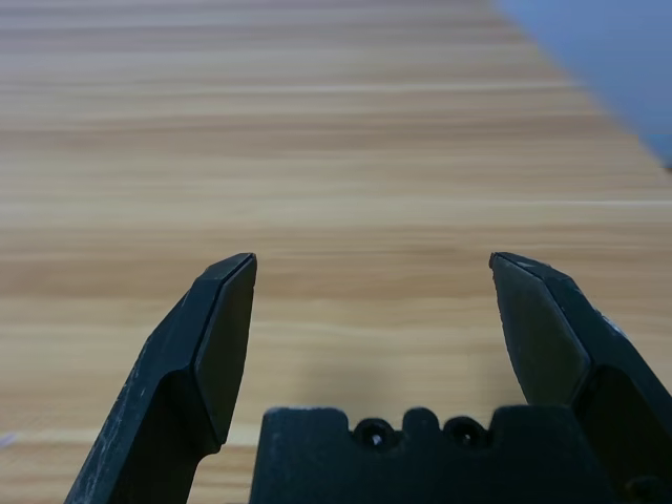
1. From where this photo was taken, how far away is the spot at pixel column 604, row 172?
31.3 cm.
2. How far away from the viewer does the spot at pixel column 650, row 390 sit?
The depth is 6.9 cm.
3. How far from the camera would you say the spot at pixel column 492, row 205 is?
Somewhere near 28.5 cm.
